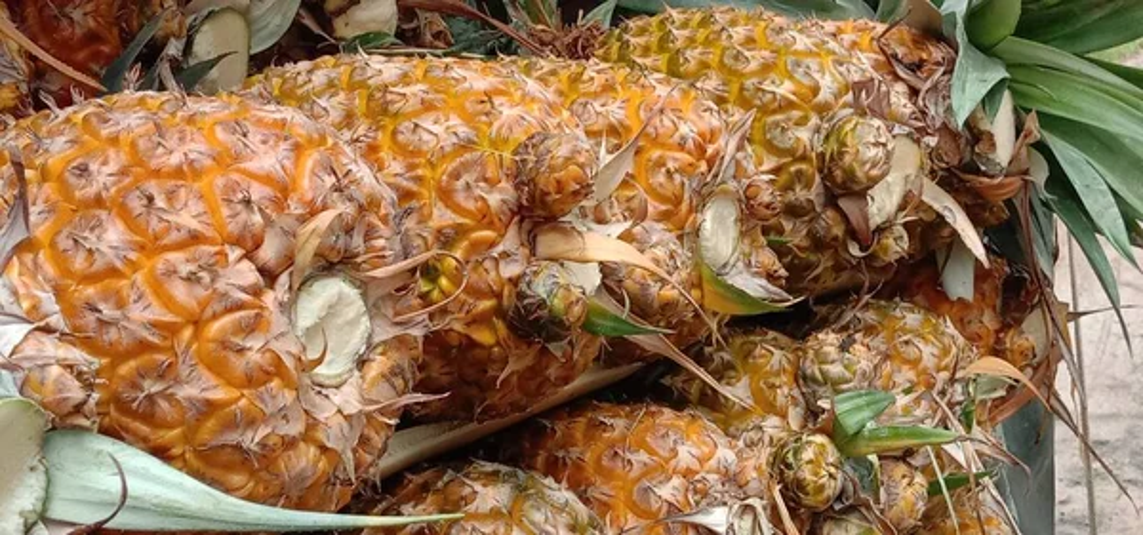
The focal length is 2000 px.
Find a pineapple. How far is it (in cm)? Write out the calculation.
Location: (467, 212)
Endpoints: (399, 59), (543, 395)
Size in pixels = √((543 - 399)² + (395 - 59)²) = 366 px
Actual size ≈ 12.0 cm
Distance from the camera = focal length × actual size / size in pixels = 2000 × 12.0 / 366 = 65.6 cm
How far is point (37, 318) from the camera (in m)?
0.530
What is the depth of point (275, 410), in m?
0.551
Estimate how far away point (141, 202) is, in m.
0.551
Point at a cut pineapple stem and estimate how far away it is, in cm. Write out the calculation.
Location: (332, 326)
Endpoints: (328, 277), (338, 385)
Size in pixels = √((338 - 328)² + (385 - 277)²) = 108 px
Actual size ≈ 3.2 cm
Distance from the camera = focal length × actual size / size in pixels = 2000 × 3.2 / 108 = 59.3 cm
